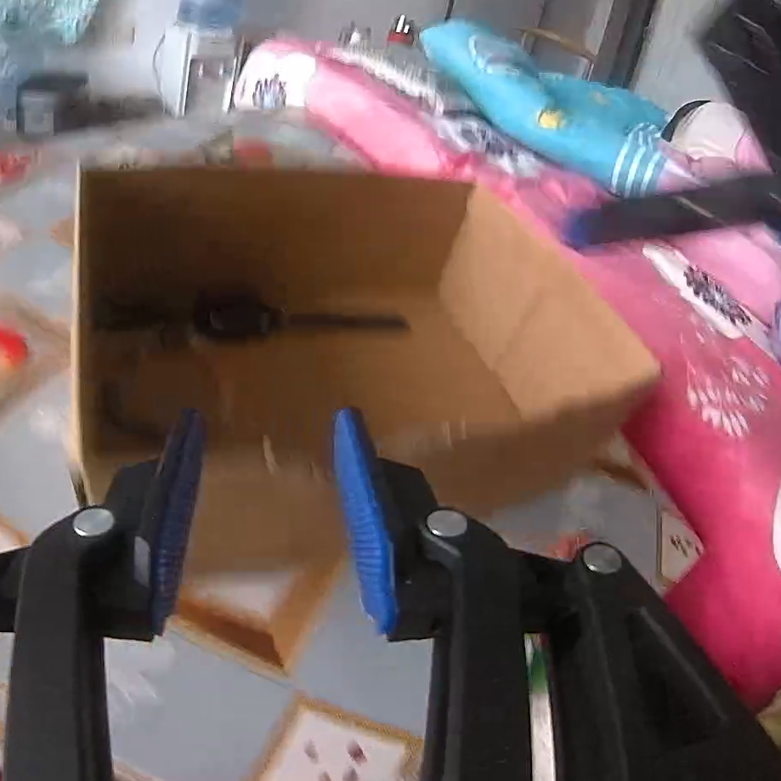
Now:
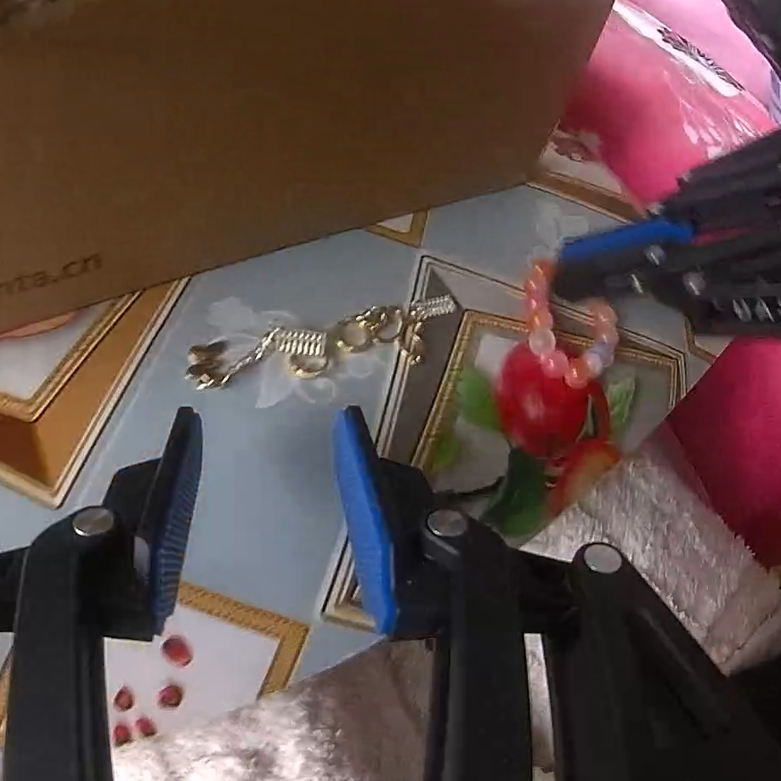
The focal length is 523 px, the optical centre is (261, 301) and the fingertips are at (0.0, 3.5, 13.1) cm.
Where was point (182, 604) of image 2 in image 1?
[357, 725]
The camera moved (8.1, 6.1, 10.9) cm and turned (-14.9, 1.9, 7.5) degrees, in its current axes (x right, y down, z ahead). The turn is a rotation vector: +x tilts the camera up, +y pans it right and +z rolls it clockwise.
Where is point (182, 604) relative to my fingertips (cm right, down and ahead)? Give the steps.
Match in image 1: (357, 725)
Lens distortion: too large to triangulate
Estimated depth ≈ 11.8 cm
Right of the camera ≈ -2.1 cm
Down from the camera ≈ 7.9 cm
Offset = (right, down, depth) - fingertips = (-2.1, 7.9, 11.8) - (0.0, 3.5, 13.1) = (-2.1, 4.4, -1.3) cm
Between the fingers? no
